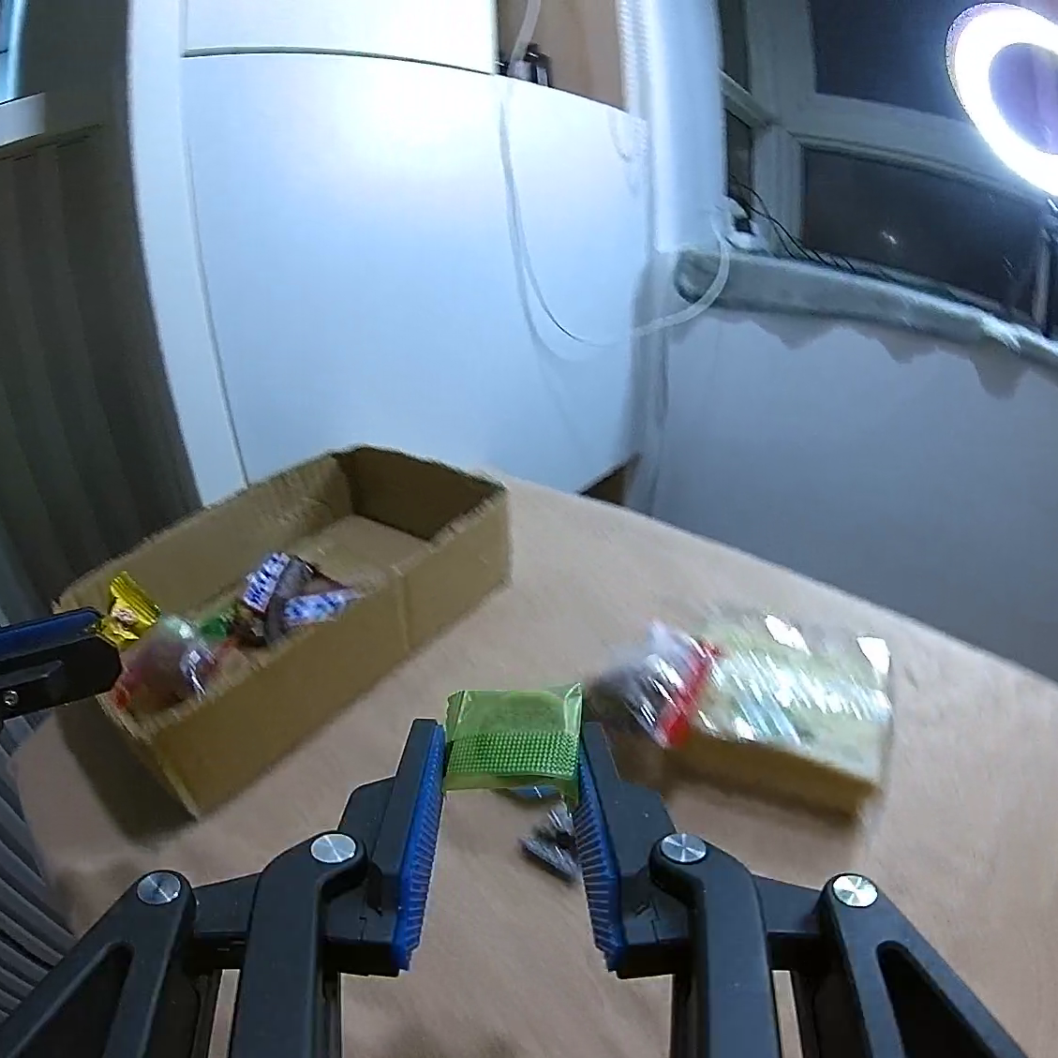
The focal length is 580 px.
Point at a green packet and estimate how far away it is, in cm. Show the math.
Pixel: (508, 737)
Edge pixels: (446, 733), (578, 742)
Span in the image = √((578 − 446)² + (742 − 733)²) = 132 px
Real span ≈ 2.7 cm
Depth = focal length × real span ÷ span in the image = 580 × 2.7 ÷ 132 = 11.9 cm
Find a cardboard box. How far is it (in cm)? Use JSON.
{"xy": [394, 509], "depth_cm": 43.1}
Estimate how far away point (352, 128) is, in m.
0.320
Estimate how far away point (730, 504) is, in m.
0.809
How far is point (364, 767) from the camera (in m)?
0.260
